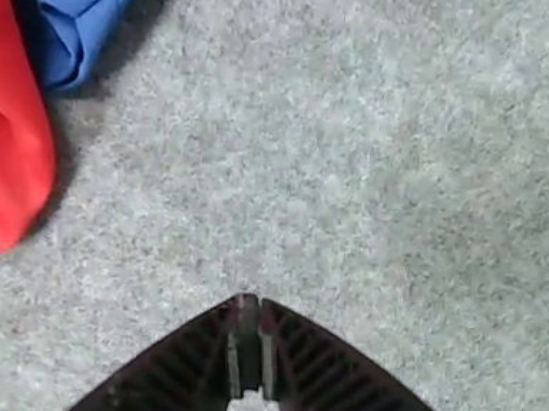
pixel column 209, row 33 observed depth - 0.177 meters
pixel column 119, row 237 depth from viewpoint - 0.188 meters
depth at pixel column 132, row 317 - 0.193 meters
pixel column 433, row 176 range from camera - 0.182 meters
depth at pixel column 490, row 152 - 0.180 meters
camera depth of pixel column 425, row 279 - 0.187 meters
